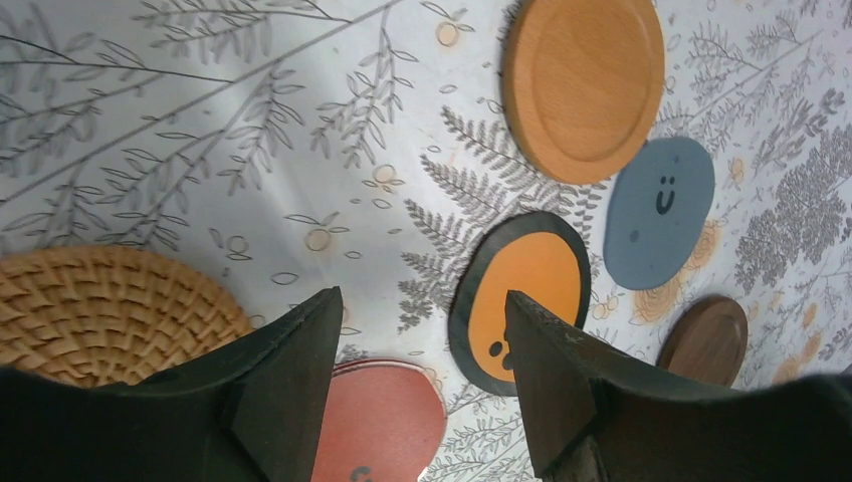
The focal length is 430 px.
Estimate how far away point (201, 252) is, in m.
0.137
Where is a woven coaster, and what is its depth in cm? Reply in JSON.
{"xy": [114, 313], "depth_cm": 12.5}
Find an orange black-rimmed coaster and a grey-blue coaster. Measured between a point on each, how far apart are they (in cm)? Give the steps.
Orange black-rimmed coaster: at (530, 258), depth ≈ 19.8 cm
Grey-blue coaster: at (661, 201), depth ≈ 23.2 cm
Difference across the image ≈ 8.5 cm
Depth difference = 23.2 − 19.8 = 3.4 cm
Straight-line distance = √(difference across the image² + depth difference²) = √(8.5² + 3.4²) = 9.2 cm
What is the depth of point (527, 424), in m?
0.116
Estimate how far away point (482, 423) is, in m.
0.212
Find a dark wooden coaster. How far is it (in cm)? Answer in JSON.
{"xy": [702, 353], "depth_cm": 28.0}
